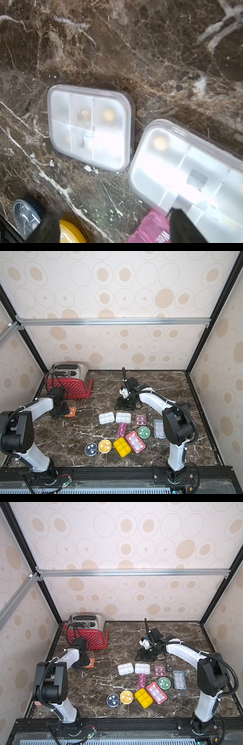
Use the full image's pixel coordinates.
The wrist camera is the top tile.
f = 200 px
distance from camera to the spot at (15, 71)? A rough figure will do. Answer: 0.25 m
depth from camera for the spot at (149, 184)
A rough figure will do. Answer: 0.17 m
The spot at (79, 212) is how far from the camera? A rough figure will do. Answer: 0.26 m
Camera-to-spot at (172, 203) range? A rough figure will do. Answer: 0.16 m
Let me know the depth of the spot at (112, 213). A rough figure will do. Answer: 0.23 m
